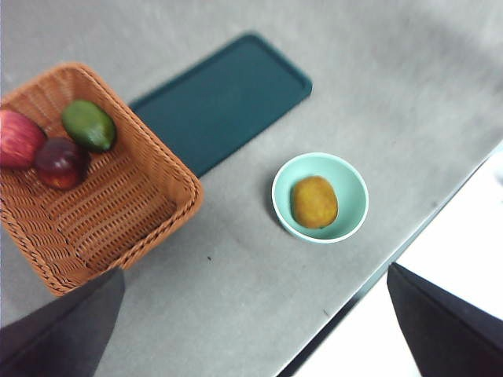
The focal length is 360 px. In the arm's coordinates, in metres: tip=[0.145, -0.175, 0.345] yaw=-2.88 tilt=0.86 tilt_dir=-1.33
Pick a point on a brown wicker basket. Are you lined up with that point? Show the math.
Brown wicker basket: at (117, 205)
Spot straight below the gripper: (251, 352)
Offset right in the picture ≈ -0.176 m
Offset up in the picture ≈ 0.174 m
Picture right, in the arm's axes = (cos(yaw), sin(yaw)) = (cos(-2.88), sin(-2.88)) = (-0.966, -0.259)
Picture up, in the arm's axes = (-sin(yaw), cos(yaw)) = (0.259, -0.966)
Move = offset right × picture right + offset up × picture up = -0.176 × (-0.966, -0.259) + 0.174 × (0.259, -0.966) = (0.215, -0.122) m
Target = tip + move = (0.145, -0.175) + (0.215, -0.122) = (0.360, -0.297) m
Length of the move = √(0.215² + (-0.122)²) = 0.247 m
Lined up (within 0.02 m)? 0.247 ≥ 0.02, so no
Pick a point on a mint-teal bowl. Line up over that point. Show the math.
Mint-teal bowl: at (351, 177)
Spot straight below the gripper: (251, 352)
Offset right in the picture ≈ 0.129 m
Offset up in the picture ≈ 0.203 m
Picture right, in the arm's axes = (cos(yaw), sin(yaw)) = (cos(-2.88), sin(-2.88)) = (-0.966, -0.259)
Picture up, in the arm's axes = (-sin(yaw), cos(yaw)) = (0.259, -0.966)
Move = offset right × picture right + offset up × picture up = 0.129 × (-0.966, -0.259) + 0.203 × (0.259, -0.966) = (-0.072, -0.230) m
Target = tip + move = (0.145, -0.175) + (-0.072, -0.230) = (0.073, -0.405) m
Length of the move = √((-0.072)² + (-0.230)²) = 0.241 m
Lined up before the move (within 0.02 m)? 0.241 ≥ 0.02, so no
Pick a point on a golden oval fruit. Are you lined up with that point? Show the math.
Golden oval fruit: at (315, 201)
Spot straight below the gripper: (251, 352)
Offset right in the picture ≈ 0.079 m
Offset up in the picture ≈ 0.167 m
Picture right, in the arm's axes = (cos(yaw), sin(yaw)) = (cos(-2.88), sin(-2.88)) = (-0.966, -0.259)
Picture up, in the arm's axes = (-sin(yaw), cos(yaw)) = (0.259, -0.966)
Move = offset right × picture right + offset up × picture up = 0.079 × (-0.966, -0.259) + 0.167 × (0.259, -0.966) = (-0.033, -0.182) m
Target = tip + move = (0.145, -0.175) + (-0.033, -0.182) = (0.112, -0.357) m
Length of the move = √((-0.033)² + (-0.182)²) = 0.185 m
Lined up (within 0.02 m)? 0.185 ≥ 0.02, so no
